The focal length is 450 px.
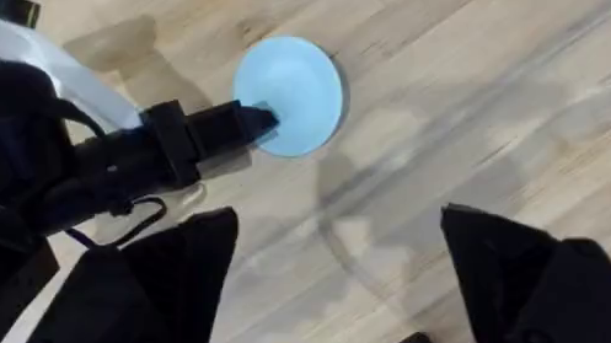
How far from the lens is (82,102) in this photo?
0.341m

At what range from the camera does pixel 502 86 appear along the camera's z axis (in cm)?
43.8

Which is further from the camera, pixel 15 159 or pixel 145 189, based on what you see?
pixel 145 189

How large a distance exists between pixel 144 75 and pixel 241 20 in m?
0.116

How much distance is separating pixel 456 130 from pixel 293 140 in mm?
164

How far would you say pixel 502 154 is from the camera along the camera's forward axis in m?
0.437

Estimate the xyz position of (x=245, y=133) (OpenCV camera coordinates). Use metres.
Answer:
(-0.051, -0.032, 0.388)

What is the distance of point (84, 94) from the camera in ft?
1.108

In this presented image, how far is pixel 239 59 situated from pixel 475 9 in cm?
24.3

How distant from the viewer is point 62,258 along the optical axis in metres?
0.487

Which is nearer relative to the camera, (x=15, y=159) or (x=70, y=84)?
(x=15, y=159)

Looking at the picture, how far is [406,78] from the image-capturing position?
1.472 ft

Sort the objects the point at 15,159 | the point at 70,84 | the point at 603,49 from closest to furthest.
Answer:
the point at 15,159, the point at 70,84, the point at 603,49

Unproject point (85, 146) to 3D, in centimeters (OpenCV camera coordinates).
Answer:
(-16.0, -1.8, 34.0)

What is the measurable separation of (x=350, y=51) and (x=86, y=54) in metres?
0.275

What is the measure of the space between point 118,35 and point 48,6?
0.081m

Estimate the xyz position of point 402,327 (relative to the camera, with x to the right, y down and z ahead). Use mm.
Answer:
(98, 158, 445)

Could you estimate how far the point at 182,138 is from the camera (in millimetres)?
352

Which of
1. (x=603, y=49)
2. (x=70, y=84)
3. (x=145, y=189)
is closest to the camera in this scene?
(x=70, y=84)

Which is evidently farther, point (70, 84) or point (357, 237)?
point (357, 237)

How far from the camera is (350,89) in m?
0.455

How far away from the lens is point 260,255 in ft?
1.521

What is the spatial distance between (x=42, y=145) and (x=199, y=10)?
0.242 meters
